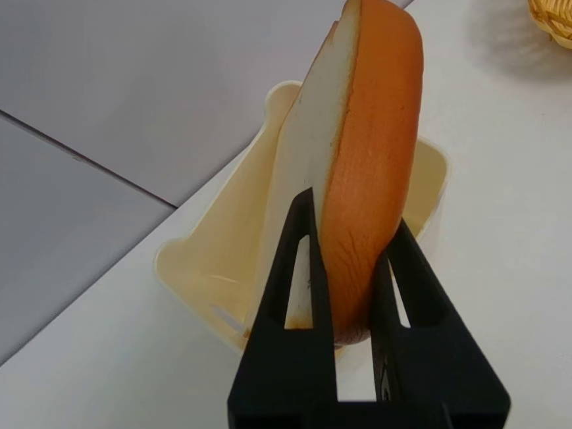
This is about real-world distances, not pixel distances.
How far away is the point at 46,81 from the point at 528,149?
0.988ft

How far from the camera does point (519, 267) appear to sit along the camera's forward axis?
0.884 feet

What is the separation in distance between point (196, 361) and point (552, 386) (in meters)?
0.238

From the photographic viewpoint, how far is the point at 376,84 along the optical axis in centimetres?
9.7

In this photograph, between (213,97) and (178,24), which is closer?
(178,24)

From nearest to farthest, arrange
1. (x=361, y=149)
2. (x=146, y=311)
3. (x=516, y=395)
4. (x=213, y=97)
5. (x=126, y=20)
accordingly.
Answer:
(x=361, y=149) → (x=126, y=20) → (x=516, y=395) → (x=213, y=97) → (x=146, y=311)

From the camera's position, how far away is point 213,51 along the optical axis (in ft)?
0.885

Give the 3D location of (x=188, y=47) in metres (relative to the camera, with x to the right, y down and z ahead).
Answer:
(-0.058, -0.100, 0.255)

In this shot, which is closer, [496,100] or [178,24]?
[178,24]

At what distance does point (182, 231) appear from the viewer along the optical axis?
358 mm

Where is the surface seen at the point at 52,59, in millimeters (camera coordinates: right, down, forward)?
(-115, -76, 211)

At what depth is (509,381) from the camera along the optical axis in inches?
9.92

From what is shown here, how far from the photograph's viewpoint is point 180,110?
0.289m

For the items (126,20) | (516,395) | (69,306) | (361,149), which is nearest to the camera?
(361,149)

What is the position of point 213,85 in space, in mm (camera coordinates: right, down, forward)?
(-49, -88, 291)

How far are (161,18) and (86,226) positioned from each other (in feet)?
0.537

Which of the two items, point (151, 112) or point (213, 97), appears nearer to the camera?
point (151, 112)

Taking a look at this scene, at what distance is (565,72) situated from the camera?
0.974ft

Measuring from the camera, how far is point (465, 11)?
13.29 inches

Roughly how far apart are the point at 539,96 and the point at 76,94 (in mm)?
305

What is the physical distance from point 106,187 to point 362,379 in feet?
0.714

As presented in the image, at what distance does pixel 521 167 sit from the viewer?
0.288 meters

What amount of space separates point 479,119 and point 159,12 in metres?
0.229
